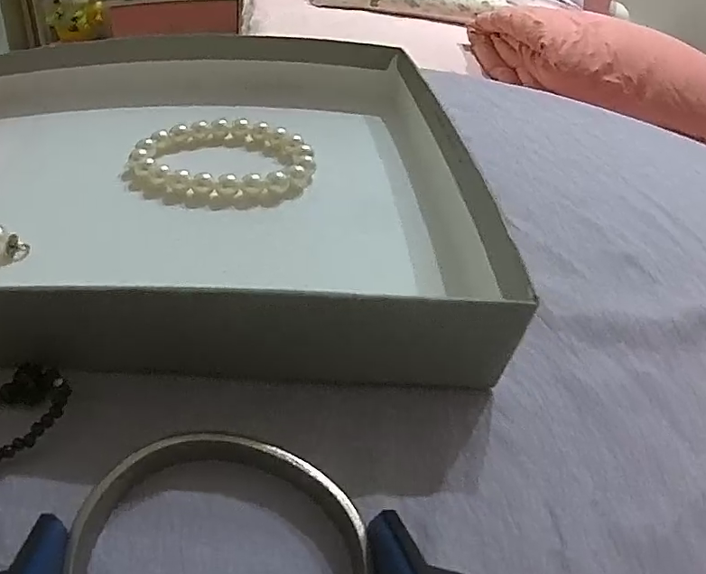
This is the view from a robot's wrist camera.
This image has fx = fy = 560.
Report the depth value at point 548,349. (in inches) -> 7.1
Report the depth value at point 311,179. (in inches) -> 9.0
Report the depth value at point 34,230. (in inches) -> 7.4
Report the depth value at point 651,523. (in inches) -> 5.4
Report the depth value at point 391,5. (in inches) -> 62.9
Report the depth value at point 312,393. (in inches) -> 5.9
